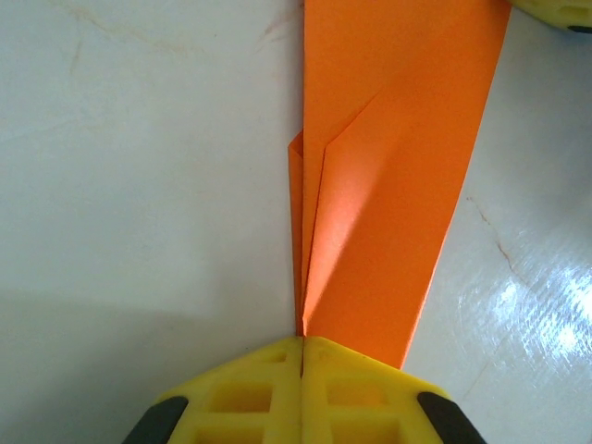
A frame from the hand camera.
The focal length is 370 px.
Query: Depth reading at the spot at (68, 101)?
Result: 0.069m
Query: Find the distance between the spot at (166, 378) and the spot at (572, 176).
Result: 0.170m
Query: Estimate how far from the lens the spot at (340, 388) is.
Result: 0.071m
Query: Check whether the distance from the camera to the spot at (361, 47) is below 0.13m.
Result: yes
Query: Which would the camera see as farther away: the spot at (166, 378) or the spot at (522, 43)?
Result: the spot at (522, 43)
Query: How far do you reckon the spot at (361, 47) is from the spot at (68, 101)?
Result: 0.072m
